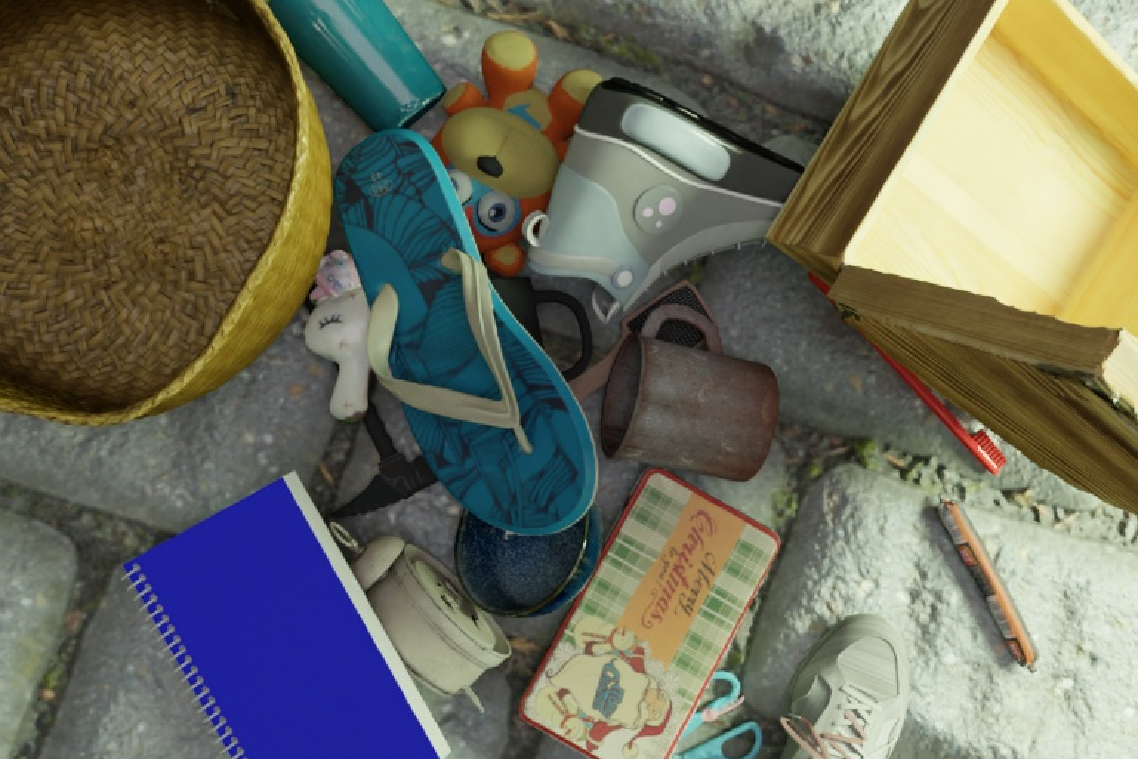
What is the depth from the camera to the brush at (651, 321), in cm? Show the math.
Edges: (568, 382), (719, 329)
Real span across the line of sight ≈ 11.7 cm
Apparent span = √((719 - 568)² + (382 - 329)²) = 160 px
Focal length ≈ 1360 px
Distance = focal length · real span / apparent span = 1360 · 11.7 / 160 = 99.4 cm
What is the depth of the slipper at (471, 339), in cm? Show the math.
Edges: (348, 152), (563, 530)
Real span across the line of sight ≈ 28.5 cm
Apparent span = √((563 - 348)² + (530 - 152)²) = 435 px
Distance = focal length · real span / apparent span = 1360 · 28.5 / 435 = 89.1 cm
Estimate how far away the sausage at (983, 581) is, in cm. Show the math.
Edges: (943, 500), (1032, 668)
Real span across the line of sight ≈ 14.5 cm
Apparent span = √((1032 - 943)² + (668 - 500)²) = 190 px
Distance = focal length · real span / apparent span = 1360 · 14.5 / 190 = 103.8 cm
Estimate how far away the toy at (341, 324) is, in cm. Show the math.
Edges: (337, 249), (340, 420)
Real span across the line of sight ≈ 11.9 cm
Apparent span = √((340 - 337)² + (420 - 249)²) = 171 px
Distance = focal length · real span / apparent span = 1360 · 11.9 / 171 = 94.6 cm
